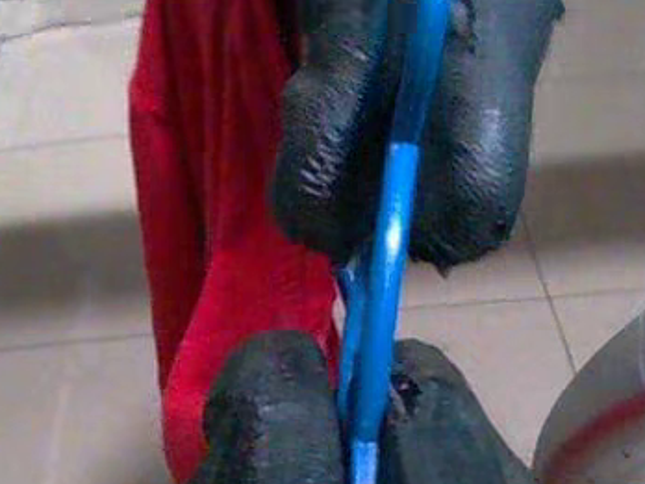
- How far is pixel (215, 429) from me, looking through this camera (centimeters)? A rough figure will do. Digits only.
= 7
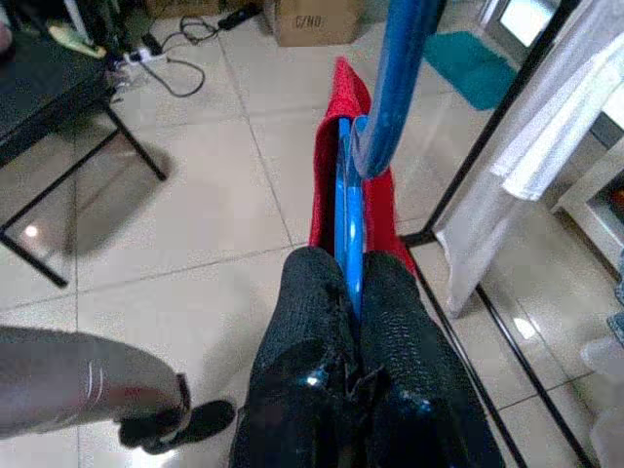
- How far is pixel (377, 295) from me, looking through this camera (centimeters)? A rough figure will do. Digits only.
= 7
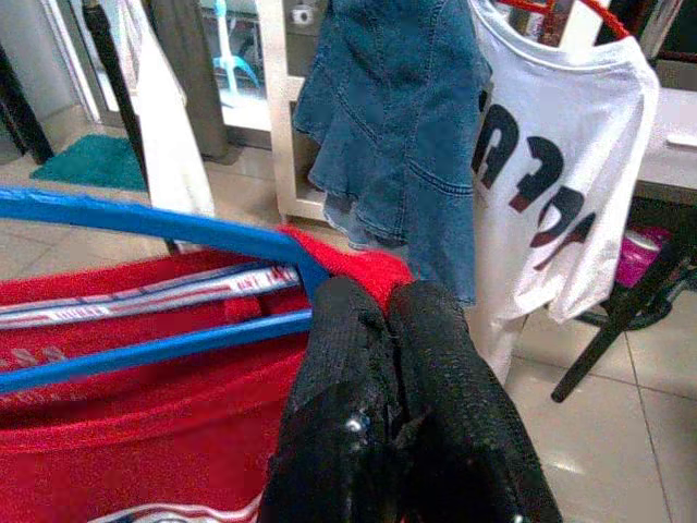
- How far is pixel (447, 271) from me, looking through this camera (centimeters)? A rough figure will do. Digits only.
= 47
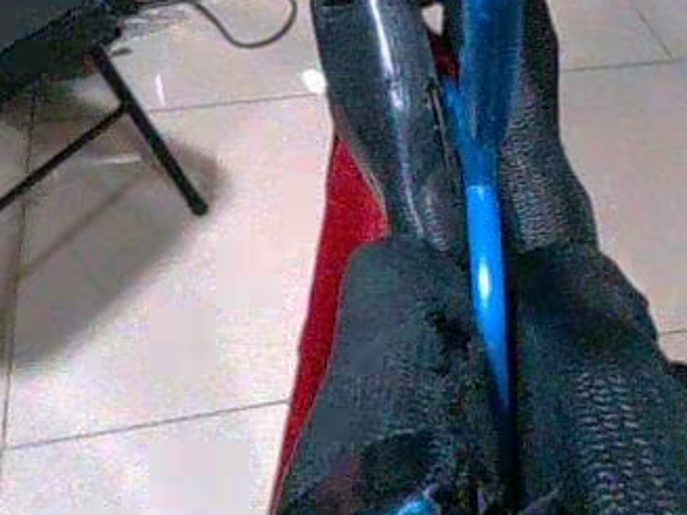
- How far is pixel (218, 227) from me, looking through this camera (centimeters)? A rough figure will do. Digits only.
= 115
